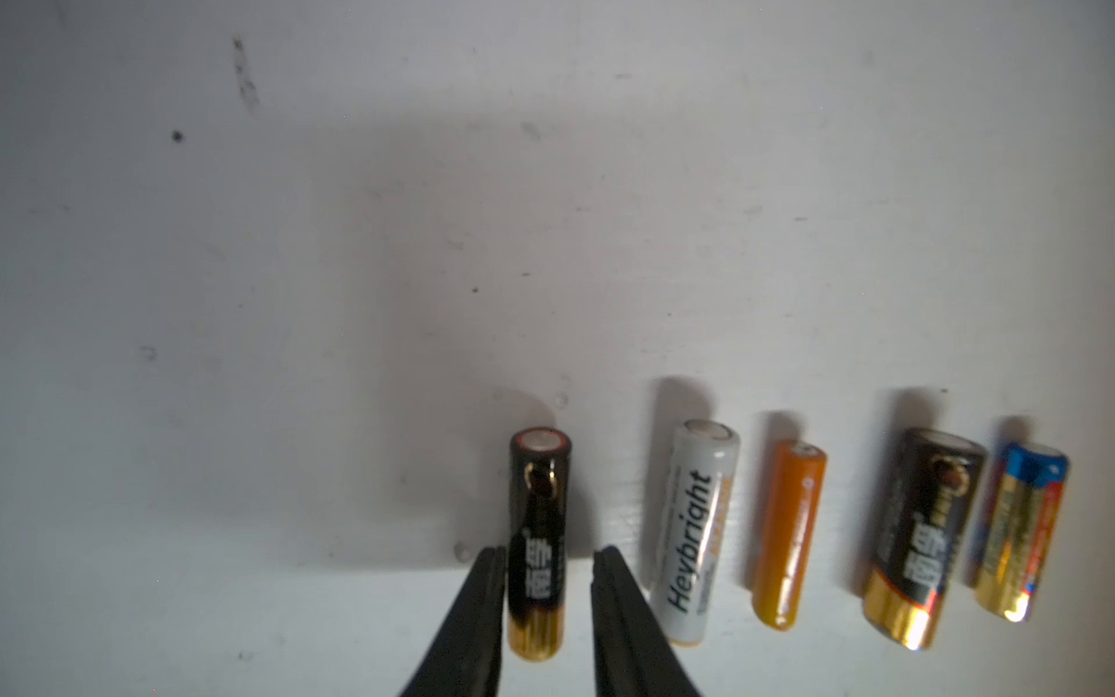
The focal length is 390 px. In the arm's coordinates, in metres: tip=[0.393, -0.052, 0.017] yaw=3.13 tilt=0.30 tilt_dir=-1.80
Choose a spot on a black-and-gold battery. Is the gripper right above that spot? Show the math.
Black-and-gold battery: at (539, 542)
Spot straight below the gripper: (553, 563)
Offset right in the image ~ -0.003 m
Offset up in the image ~ 0.012 m
Image right, in the arm's axes = (cos(yaw), sin(yaw)) = (cos(3.13), sin(3.13)) = (-1.000, 0.012)
Image up, in the arm's axes = (-sin(yaw), cos(yaw)) = (-0.012, -1.000)
Move = offset right * image right + offset up * image up = -0.003 * (-1.000, 0.012) + 0.012 * (-0.012, -1.000) = (0.003, -0.012) m
Target = tip + move = (0.393, -0.052) + (0.003, -0.012) = (0.396, -0.064) m
Length of the move = sqrt(0.003**2 + (-0.012)**2) = 0.012 m
Lined up (within 0.02 m)? 0.012 < 0.02, so yes
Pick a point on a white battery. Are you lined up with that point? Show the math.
White battery: at (698, 530)
Spot straight below the gripper: (553, 563)
Offset right in the image ~ 0.032 m
Offset up in the image ~ 0.012 m
Image right, in the arm's axes = (cos(yaw), sin(yaw)) = (cos(3.13), sin(3.13)) = (-1.000, 0.012)
Image up, in the arm's axes = (-sin(yaw), cos(yaw)) = (-0.012, -1.000)
Move = offset right * image right + offset up * image up = 0.032 * (-1.000, 0.012) + 0.012 * (-0.012, -1.000) = (-0.032, -0.012) m
Target = tip + move = (0.393, -0.052) + (-0.032, -0.012) = (0.361, -0.064) m
Length of the move = sqrt((-0.032)**2 + (-0.012)**2) = 0.034 m
Lined up (within 0.02 m)? 0.034 >= 0.02, so no
